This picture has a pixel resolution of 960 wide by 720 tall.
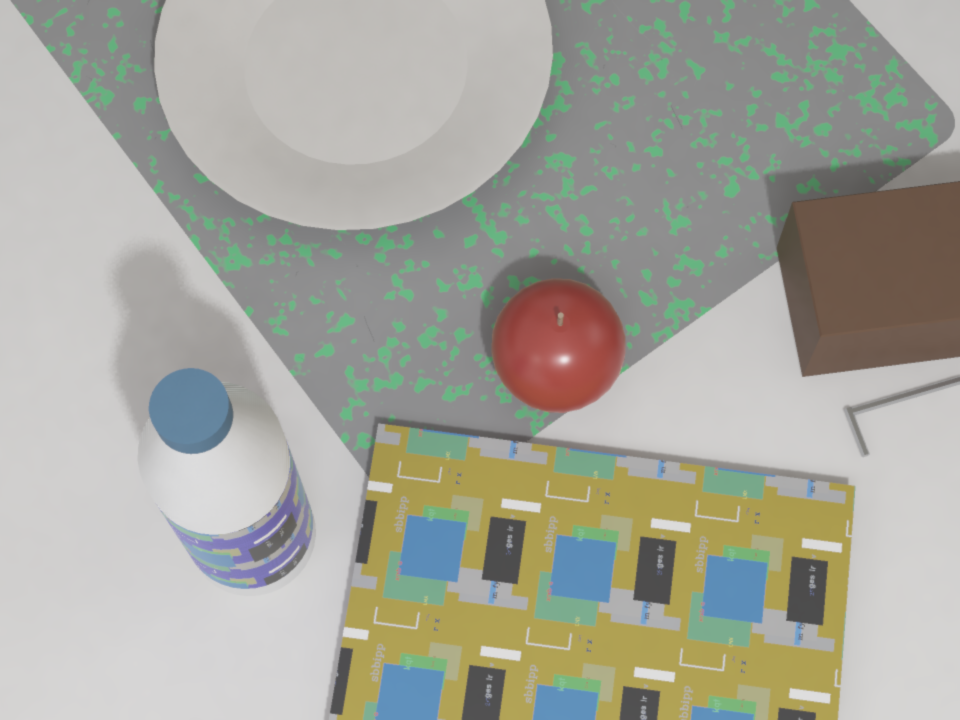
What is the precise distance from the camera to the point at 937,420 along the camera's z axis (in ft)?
2.917

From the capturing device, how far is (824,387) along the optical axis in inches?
35.26

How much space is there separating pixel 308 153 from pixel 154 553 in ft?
0.706

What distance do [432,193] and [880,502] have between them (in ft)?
0.857

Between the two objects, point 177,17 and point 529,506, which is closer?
point 529,506

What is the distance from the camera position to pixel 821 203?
867mm

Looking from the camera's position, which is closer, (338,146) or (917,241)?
(917,241)

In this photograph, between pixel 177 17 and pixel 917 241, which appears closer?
pixel 917 241

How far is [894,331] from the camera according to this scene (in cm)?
85.1

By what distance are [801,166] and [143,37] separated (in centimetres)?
34.4

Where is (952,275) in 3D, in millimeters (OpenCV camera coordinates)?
(216, -39, 854)

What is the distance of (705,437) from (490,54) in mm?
226

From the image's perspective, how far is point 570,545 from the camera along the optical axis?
0.857 metres

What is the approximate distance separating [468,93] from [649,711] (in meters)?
0.324

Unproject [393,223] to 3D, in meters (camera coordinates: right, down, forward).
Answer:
(-0.042, -0.066, 0.905)

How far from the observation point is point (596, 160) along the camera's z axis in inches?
36.91

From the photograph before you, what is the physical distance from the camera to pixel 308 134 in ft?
3.084

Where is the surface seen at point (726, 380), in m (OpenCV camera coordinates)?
(0.119, 0.010, 0.897)

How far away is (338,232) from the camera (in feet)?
3.037

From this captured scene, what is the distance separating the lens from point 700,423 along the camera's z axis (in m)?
0.890

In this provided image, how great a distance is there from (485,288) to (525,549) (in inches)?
5.37
